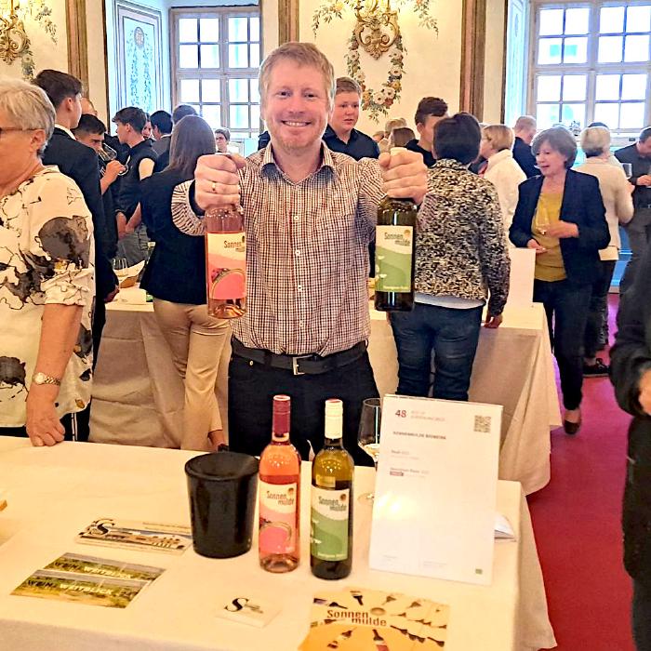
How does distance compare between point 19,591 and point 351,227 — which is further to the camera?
point 351,227

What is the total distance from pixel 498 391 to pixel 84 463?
80.4 inches

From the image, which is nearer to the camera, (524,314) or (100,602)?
(100,602)

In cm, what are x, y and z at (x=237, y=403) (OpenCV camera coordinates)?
(-21, 18, 196)

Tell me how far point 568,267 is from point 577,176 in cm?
42

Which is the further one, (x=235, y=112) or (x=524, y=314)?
(x=235, y=112)

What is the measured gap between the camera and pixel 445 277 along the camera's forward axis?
2.94 meters

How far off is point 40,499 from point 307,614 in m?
0.61

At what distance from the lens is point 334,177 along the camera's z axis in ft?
6.04

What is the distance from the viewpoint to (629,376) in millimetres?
1309

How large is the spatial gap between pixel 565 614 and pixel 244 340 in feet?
4.38

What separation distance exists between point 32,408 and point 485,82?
602 cm

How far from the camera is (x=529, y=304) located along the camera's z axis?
11.5 ft

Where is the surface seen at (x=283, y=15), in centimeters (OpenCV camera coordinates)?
(-37, -271, 721)

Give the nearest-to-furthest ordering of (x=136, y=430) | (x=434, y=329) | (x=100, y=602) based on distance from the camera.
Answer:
(x=100, y=602), (x=434, y=329), (x=136, y=430)

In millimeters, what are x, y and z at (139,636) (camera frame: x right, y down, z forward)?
(-237, 396, 1050)

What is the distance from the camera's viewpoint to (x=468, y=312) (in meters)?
3.00

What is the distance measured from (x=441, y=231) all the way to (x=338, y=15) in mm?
4846

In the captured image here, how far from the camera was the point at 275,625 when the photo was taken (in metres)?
1.08

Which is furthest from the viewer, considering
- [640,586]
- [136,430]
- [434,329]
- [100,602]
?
[136,430]

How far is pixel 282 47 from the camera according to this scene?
1723 millimetres

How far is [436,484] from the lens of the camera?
1.21m

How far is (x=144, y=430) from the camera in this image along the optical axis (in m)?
3.69
